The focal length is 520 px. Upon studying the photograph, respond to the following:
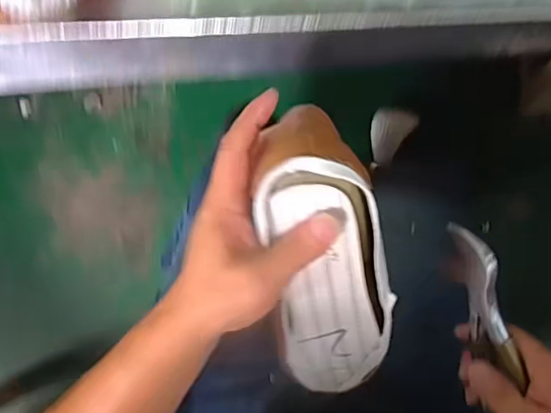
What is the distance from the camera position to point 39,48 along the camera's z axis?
424 mm

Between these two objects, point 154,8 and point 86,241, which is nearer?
point 154,8

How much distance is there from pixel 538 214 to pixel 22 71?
912 mm

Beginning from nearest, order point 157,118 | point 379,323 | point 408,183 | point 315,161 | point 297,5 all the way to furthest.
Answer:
point 315,161, point 379,323, point 297,5, point 408,183, point 157,118

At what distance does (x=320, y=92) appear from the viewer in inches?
41.63

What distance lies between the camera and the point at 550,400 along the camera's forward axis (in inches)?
13.50

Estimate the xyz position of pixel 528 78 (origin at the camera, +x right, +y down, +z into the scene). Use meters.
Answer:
(0.472, -0.235, 0.937)

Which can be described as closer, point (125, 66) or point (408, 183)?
point (125, 66)

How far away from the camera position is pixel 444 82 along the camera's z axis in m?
0.87

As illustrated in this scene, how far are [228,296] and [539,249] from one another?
0.88 meters

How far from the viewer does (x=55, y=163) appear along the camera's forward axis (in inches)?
45.68

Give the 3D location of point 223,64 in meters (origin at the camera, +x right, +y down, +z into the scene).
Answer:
(-0.039, -0.110, 0.421)

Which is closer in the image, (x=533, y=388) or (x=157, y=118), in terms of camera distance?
(x=533, y=388)

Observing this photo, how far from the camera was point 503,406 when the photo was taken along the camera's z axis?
1.146 ft

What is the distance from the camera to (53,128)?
1.16 m

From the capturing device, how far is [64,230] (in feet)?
3.78

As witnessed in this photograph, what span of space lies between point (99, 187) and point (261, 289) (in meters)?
0.92

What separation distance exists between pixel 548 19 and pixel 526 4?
0.79 inches

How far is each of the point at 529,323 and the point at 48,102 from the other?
1.10 m

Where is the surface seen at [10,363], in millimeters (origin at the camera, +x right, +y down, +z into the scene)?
(-564, 341, 1143)

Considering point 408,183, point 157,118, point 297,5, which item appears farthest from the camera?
point 157,118

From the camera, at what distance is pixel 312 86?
1064 mm

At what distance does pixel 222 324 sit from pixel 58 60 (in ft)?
0.84
